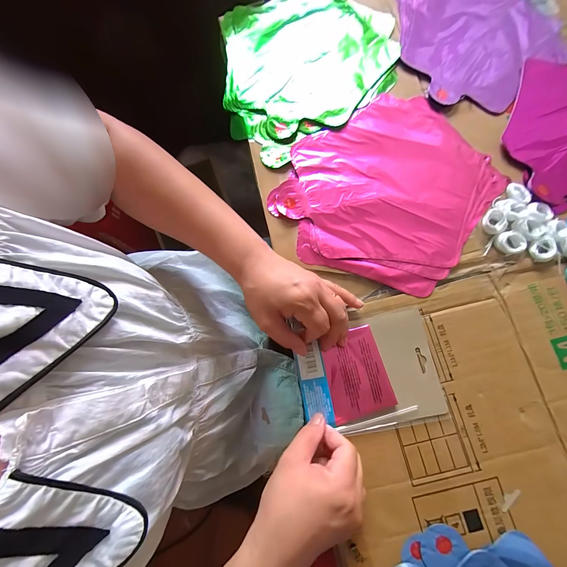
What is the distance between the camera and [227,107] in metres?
0.38

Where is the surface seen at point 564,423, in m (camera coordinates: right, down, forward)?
(0.298, 0.148, 0.284)

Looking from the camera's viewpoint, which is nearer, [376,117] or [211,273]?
[376,117]

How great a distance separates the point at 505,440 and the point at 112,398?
37.6 cm

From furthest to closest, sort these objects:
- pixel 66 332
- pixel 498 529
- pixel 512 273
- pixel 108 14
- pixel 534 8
1. pixel 108 14
2. pixel 534 8
3. pixel 512 273
4. pixel 498 529
5. pixel 66 332

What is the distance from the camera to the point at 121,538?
16.7 centimetres

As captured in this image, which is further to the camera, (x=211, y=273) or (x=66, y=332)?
(x=211, y=273)

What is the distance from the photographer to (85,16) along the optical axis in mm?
617

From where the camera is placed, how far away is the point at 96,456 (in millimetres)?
175

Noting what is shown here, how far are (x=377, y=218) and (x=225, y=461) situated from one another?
37.3 cm

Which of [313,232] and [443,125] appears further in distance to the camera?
[443,125]

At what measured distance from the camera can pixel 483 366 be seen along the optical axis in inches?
11.61

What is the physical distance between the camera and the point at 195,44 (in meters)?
0.69

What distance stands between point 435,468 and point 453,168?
355 millimetres

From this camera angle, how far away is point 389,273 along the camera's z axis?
12.58 inches

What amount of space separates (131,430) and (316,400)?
17.7cm

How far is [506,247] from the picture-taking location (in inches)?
12.67

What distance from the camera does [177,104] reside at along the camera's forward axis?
902 millimetres

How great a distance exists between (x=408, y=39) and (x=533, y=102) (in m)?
0.20

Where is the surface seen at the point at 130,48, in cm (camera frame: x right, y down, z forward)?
(-39.6, -60.9, 69.2)

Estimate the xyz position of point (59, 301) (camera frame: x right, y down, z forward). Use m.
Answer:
(-0.143, 0.012, 0.171)

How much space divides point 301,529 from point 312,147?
0.40m

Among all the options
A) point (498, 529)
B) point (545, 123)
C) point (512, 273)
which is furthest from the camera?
point (545, 123)
